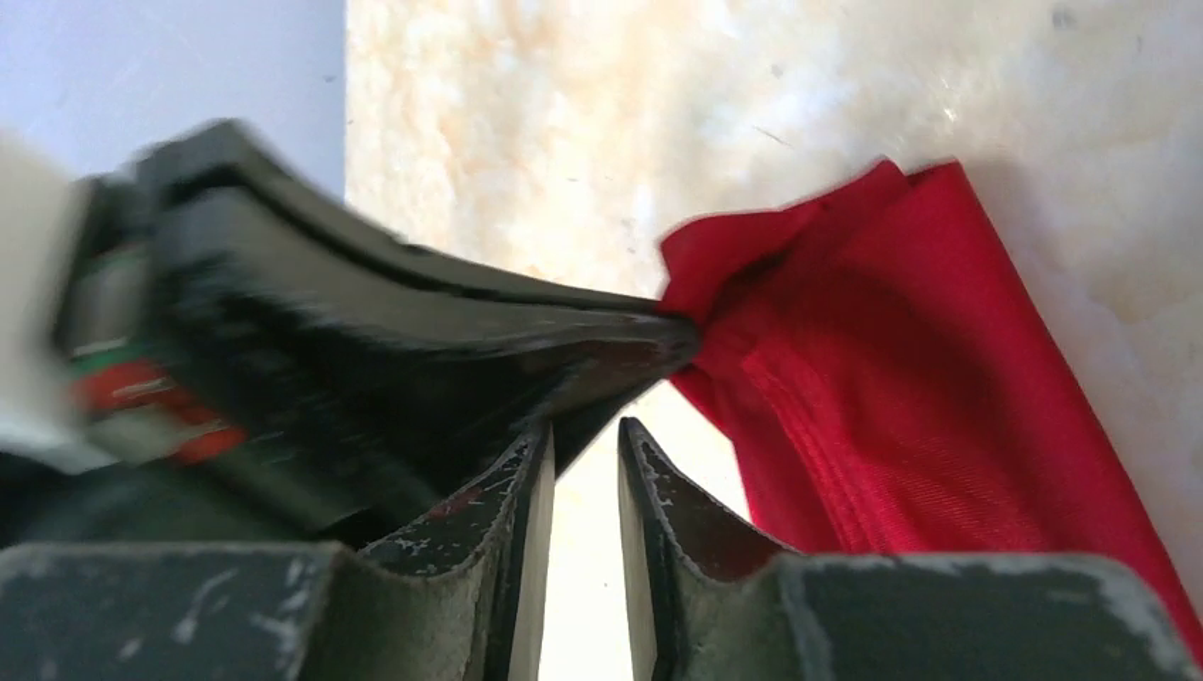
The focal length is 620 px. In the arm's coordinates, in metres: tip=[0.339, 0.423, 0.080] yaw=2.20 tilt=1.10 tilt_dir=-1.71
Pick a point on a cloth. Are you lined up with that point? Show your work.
Cloth: pixel (878, 376)
Going straight down, the gripper lands at: (585, 429)
Offset right in the picture ≈ 0.045 m
Offset up in the picture ≈ 0.016 m
Picture right, in the arm's axes = (cos(yaw), sin(yaw)) = (cos(2.20), sin(2.20)) = (-0.589, 0.808)
Picture up, in the arm's axes = (-sin(yaw), cos(yaw)) = (-0.808, -0.589)
Move = offset right × picture right + offset up × picture up = 0.045 × (-0.589, 0.808) + 0.016 × (-0.808, -0.589) = (-0.039, 0.027) m
Goal = tip + move = (0.339, 0.423) + (-0.039, 0.027) = (0.300, 0.450) m
Length of the move = √((-0.039)² + 0.027²) = 0.047 m
Lined up (within 0.02 m)? 0.047 ≥ 0.02, so no
